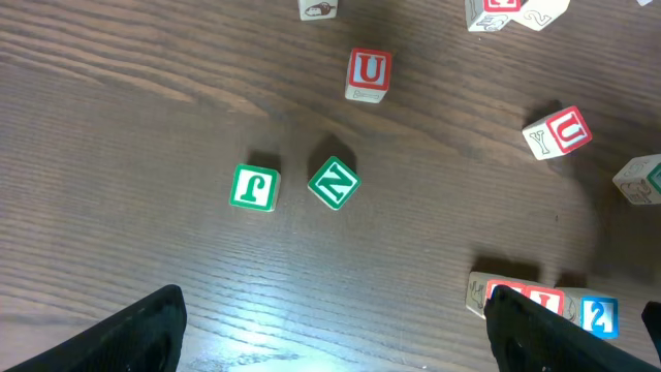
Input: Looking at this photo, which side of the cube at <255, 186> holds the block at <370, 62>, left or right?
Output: right
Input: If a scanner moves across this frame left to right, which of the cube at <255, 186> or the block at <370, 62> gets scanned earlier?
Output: the cube
